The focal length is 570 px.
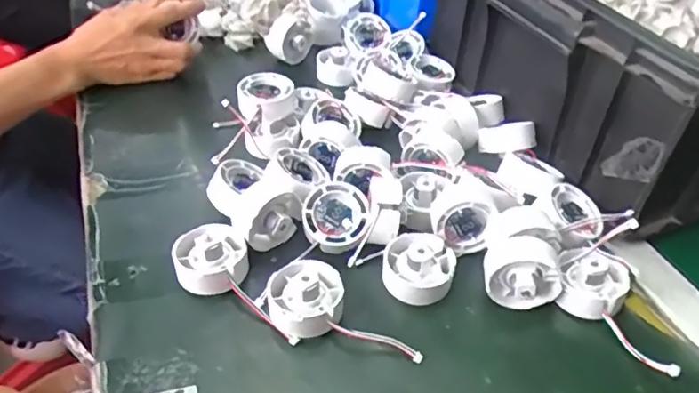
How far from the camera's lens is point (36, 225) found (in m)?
0.799

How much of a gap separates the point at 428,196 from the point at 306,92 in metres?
0.193

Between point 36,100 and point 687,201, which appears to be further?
point 36,100

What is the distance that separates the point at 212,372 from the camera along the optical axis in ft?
1.260

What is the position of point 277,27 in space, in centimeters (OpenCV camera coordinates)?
(-8.8, -20.9, 70.0)

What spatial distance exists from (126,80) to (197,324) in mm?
379

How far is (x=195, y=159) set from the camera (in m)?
0.569

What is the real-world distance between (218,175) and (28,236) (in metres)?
0.459

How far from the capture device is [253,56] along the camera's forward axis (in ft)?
2.444

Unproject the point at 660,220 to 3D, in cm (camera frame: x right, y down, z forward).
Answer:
(26.9, 2.0, 49.2)

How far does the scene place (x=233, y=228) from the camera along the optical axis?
0.459 meters

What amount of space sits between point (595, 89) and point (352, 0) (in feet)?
1.305

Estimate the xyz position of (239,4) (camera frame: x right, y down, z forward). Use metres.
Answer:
(-0.158, -0.276, 0.819)

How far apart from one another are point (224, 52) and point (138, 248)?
343mm

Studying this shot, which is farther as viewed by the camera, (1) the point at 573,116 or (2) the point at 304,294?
(1) the point at 573,116

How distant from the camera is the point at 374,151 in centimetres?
49.2

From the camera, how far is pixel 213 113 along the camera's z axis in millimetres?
607

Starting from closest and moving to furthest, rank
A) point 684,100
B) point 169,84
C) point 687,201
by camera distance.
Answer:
point 684,100, point 687,201, point 169,84

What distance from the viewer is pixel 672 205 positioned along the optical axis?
1.614 feet

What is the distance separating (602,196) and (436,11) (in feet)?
0.957

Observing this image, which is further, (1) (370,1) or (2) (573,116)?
(1) (370,1)

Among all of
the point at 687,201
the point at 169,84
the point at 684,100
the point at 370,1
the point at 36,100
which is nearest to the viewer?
the point at 684,100

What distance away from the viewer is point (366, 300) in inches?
17.36
